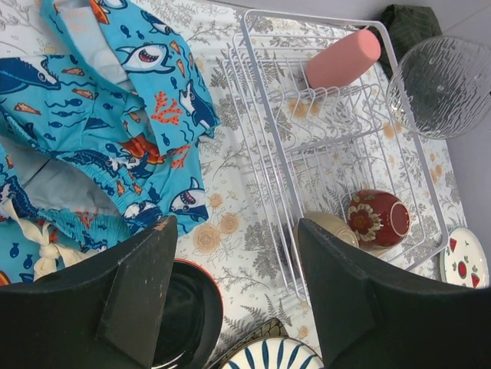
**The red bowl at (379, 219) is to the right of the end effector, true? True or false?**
true

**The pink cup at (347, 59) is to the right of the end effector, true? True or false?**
true

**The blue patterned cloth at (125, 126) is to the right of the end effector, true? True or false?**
false

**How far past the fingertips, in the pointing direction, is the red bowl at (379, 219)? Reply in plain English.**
The gripper's remaining advance to be level with the red bowl at (379, 219) is 20 cm.

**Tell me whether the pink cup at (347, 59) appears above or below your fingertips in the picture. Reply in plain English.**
The pink cup at (347, 59) appears above the fingertips in the picture.

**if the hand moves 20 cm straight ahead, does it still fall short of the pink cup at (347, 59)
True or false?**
true

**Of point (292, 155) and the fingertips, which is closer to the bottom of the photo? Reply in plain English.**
The fingertips are closer to the bottom edge than point (292, 155).

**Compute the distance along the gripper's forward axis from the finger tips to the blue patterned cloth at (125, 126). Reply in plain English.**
Looking down the gripper's axis, the fingertips are behind the blue patterned cloth at (125, 126) by 19 cm.

